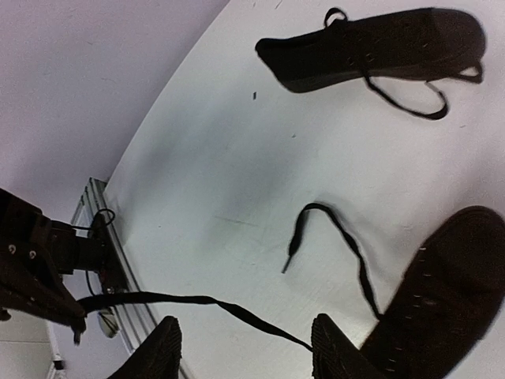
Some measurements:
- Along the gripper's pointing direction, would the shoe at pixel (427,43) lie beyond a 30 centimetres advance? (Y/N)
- N
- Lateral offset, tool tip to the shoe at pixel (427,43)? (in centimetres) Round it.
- 17 centimetres right
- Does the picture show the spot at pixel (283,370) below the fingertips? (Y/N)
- Y
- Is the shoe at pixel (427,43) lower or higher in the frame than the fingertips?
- higher
